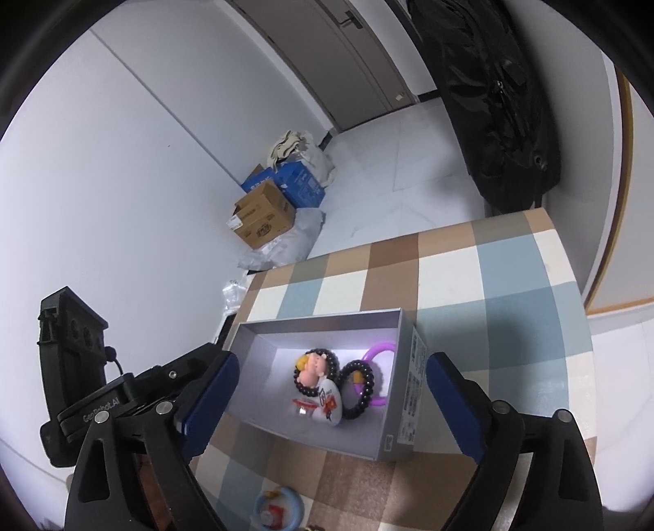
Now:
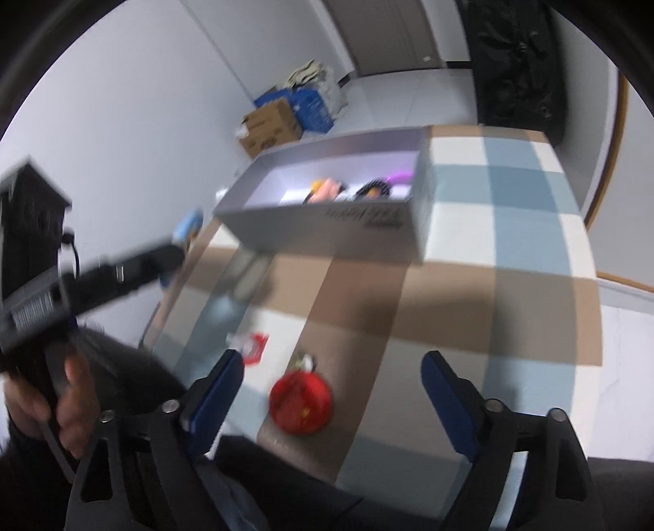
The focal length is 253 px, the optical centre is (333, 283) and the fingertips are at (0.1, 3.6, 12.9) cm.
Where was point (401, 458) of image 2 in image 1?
out of view
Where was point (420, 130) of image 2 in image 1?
[398, 314]
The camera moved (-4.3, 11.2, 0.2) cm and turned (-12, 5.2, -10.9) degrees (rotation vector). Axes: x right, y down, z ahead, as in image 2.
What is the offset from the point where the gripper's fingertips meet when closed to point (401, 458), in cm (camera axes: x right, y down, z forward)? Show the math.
Match in image 1: out of view, so can't triangulate
Depth by eye ≈ 10.9 cm
Right of the camera ≈ 3.7 cm
Down from the camera ≈ 9.5 cm
From the fingertips = (right, down, depth) - fingertips = (3.7, 9.5, 10.9) - (0.1, 3.6, 12.9) = (3.6, 5.9, -2.0) cm
Would closing now pinch that exact spot? no
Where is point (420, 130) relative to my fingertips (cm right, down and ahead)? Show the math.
Match in image 1: (398, 314)
Lens distortion: too large to triangulate
Depth by eye ≈ 16.3 cm
Right of the camera ≈ 6.8 cm
Down from the camera ≈ -12.1 cm
From the fingertips = (right, down, depth) - fingertips = (6.8, -12.1, 16.3) - (0.1, 3.6, 12.9) = (6.7, -15.7, 3.4) cm
Would closing now pinch that exact spot? no
